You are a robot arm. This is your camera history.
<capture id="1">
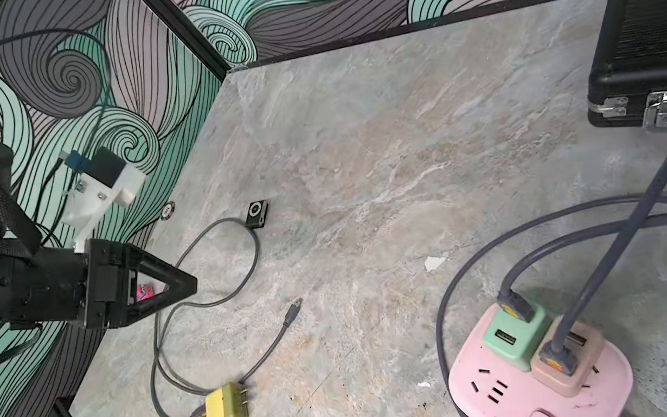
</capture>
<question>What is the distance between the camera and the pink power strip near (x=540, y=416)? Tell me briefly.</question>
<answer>Roughly 0.268m from the viewpoint.</answer>
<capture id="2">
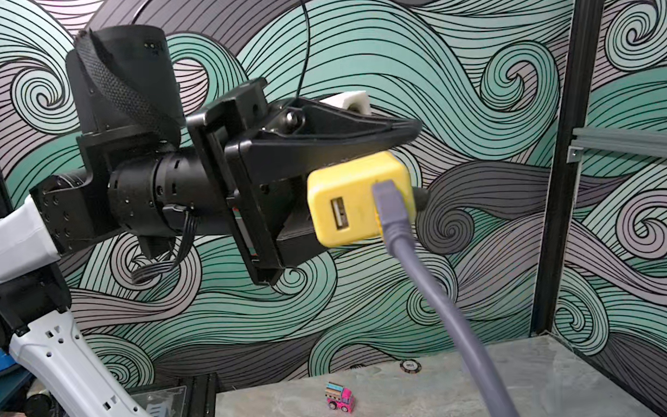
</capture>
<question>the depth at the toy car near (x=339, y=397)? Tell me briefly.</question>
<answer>Looks like 0.649m.</answer>
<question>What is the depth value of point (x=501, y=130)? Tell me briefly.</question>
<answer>Somewhere near 0.747m.</answer>
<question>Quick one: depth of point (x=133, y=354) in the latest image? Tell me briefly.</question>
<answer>0.645m from the camera.</answer>
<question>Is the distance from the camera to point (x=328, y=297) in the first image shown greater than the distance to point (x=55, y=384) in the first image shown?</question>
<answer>No</answer>
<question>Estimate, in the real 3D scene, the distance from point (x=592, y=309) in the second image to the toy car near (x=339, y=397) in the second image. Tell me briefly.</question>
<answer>I get 0.498m.</answer>
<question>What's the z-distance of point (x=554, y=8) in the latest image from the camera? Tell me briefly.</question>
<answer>The camera is 0.722m from point (x=554, y=8) in the latest image.</answer>
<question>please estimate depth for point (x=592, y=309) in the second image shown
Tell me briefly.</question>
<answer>It's 0.749m away.</answer>
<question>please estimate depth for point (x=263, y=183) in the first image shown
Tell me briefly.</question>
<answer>0.578m, roughly.</answer>
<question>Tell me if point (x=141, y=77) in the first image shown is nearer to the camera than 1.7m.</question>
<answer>Yes</answer>
